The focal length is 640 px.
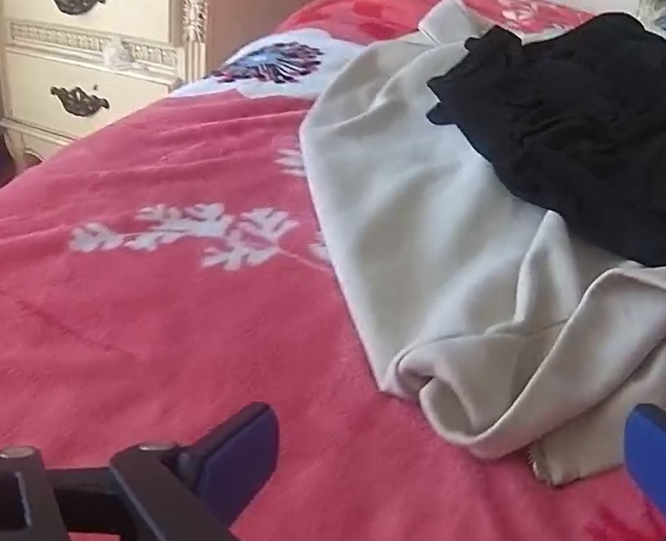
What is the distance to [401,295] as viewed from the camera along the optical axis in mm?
356

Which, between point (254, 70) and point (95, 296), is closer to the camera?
point (95, 296)

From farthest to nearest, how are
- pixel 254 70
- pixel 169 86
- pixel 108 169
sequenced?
pixel 169 86 > pixel 254 70 > pixel 108 169

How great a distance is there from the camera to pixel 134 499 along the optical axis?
0.084m

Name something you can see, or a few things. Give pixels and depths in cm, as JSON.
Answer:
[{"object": "cream nightstand", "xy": [134, 36], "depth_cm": 92.7}, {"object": "beige garment", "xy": [445, 276], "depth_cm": 36.6}, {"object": "crumpled black garment", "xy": [633, 154], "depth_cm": 38.0}, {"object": "red flowered bedspread", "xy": [99, 276], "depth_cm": 36.0}]

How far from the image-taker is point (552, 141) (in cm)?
40.5

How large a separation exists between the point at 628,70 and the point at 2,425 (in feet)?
1.495

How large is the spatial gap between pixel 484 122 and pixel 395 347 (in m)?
0.205

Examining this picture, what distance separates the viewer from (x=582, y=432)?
285 mm

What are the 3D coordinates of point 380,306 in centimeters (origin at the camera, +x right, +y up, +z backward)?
(2.6, -2.0, -34.8)

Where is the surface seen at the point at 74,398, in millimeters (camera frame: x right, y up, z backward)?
(-128, -61, -292)

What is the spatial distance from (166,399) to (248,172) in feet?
0.685

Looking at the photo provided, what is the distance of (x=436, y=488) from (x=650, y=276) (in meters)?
0.151

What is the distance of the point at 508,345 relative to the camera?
29.6cm

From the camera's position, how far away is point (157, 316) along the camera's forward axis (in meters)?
0.341

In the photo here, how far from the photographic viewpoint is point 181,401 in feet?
0.980

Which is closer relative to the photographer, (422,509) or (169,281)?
(422,509)

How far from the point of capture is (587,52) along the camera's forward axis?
450mm
